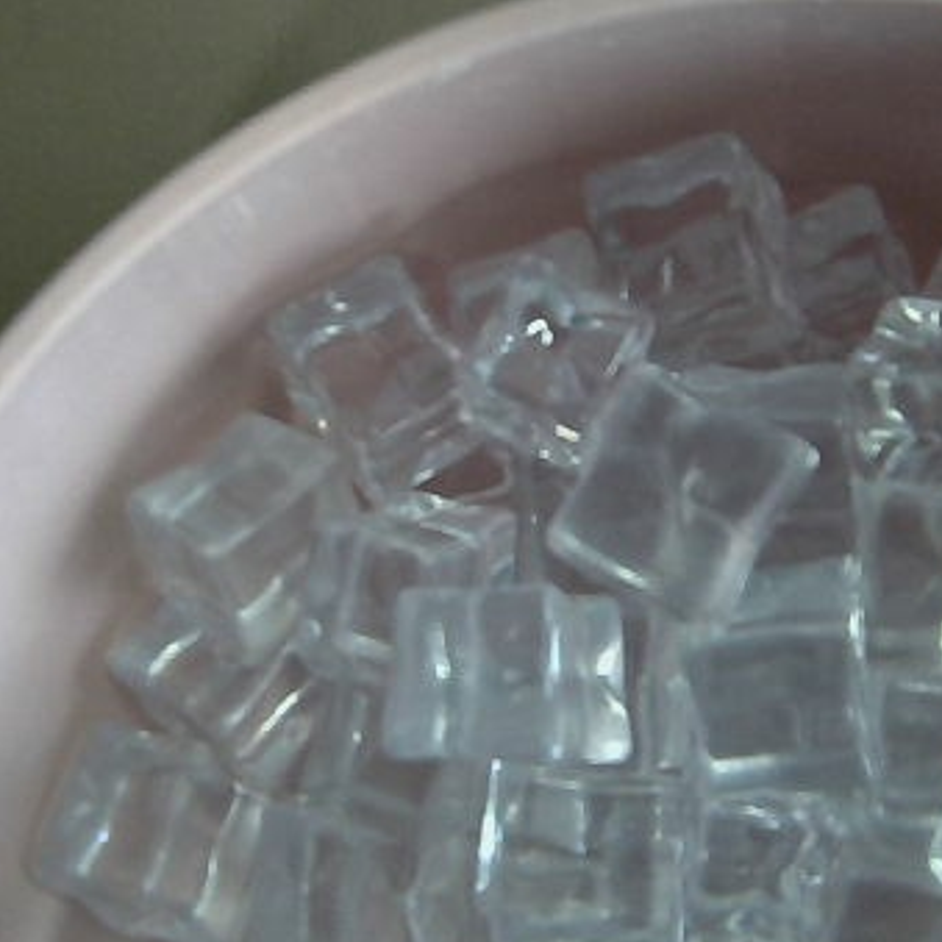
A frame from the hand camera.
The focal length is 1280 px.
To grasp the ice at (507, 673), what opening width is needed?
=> 2.0 centimetres.
